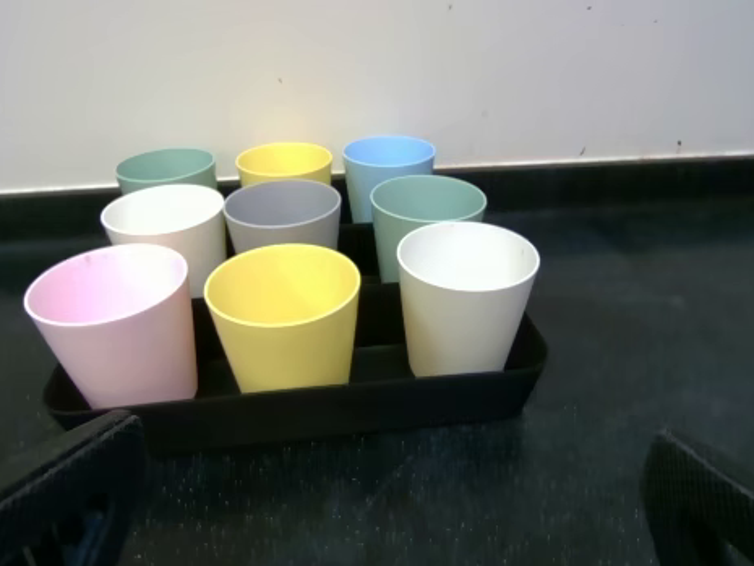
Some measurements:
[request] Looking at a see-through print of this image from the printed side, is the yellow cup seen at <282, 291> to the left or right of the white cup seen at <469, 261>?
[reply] left
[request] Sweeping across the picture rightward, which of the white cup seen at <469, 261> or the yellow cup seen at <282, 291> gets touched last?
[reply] the white cup
